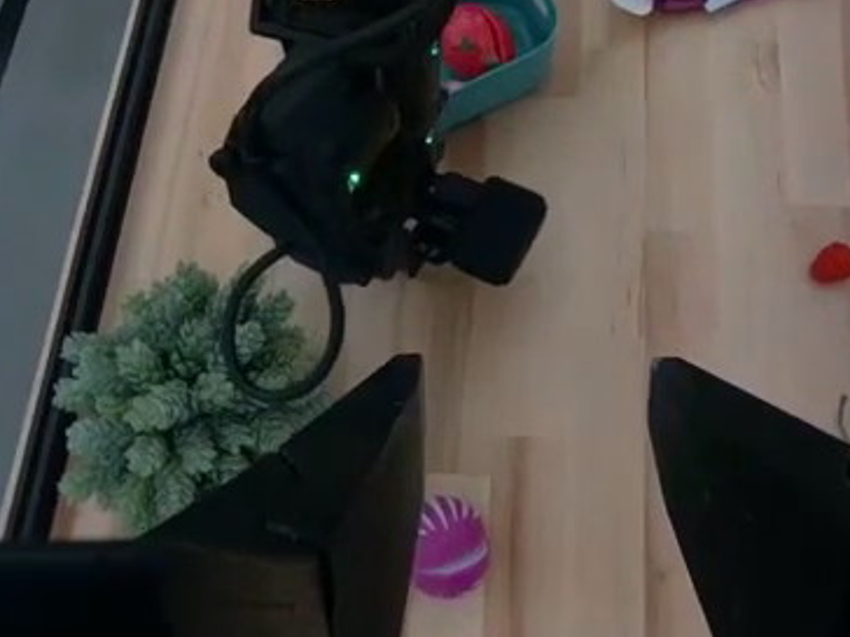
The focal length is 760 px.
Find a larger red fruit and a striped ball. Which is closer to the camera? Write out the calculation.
Larger red fruit: pixel (475, 36), depth ≈ 51.9 cm
Striped ball: pixel (454, 537), depth ≈ 41.5 cm
Compare the depths: 41.5 < 51.9
Closer to the camera: striped ball
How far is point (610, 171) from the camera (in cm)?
51.8
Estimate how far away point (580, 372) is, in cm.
47.5
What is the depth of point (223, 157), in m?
0.311
